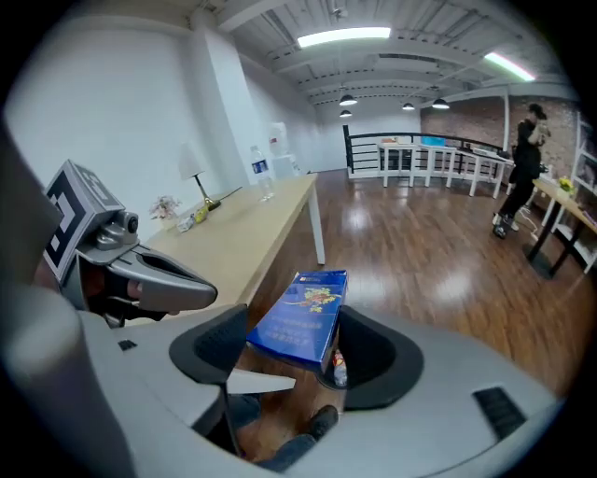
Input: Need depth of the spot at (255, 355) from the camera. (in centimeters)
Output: It's about 71.7 cm away.
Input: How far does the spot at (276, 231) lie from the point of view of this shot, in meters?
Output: About 0.352 m.
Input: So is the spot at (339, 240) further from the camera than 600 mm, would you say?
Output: yes
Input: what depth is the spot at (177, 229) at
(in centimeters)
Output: The camera is 61.7 cm from the spot at (177, 229).
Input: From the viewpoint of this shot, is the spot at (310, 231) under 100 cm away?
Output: no
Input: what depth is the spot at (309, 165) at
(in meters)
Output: The camera is 4.078 m from the spot at (309, 165).
